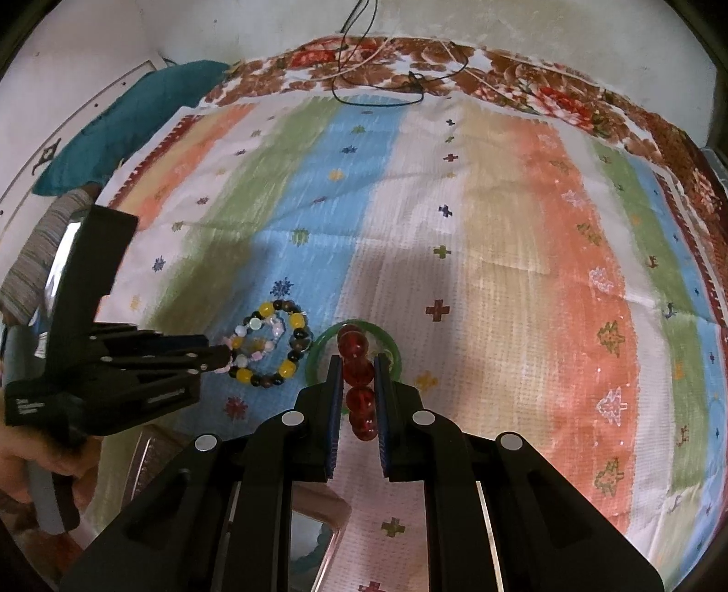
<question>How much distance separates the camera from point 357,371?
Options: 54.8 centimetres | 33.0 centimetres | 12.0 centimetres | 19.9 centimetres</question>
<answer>12.0 centimetres</answer>
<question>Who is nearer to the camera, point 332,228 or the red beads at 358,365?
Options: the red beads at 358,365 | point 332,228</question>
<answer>the red beads at 358,365</answer>
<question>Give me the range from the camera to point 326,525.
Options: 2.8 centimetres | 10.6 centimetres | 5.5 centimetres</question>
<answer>10.6 centimetres</answer>
